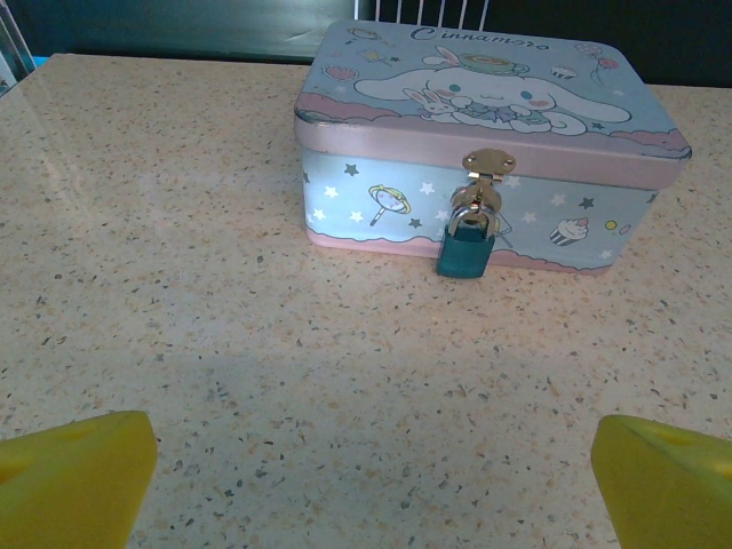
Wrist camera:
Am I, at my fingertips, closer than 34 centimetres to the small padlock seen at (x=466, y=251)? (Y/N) Y
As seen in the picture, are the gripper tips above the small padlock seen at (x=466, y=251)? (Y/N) N
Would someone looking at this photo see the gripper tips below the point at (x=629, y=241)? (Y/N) Y
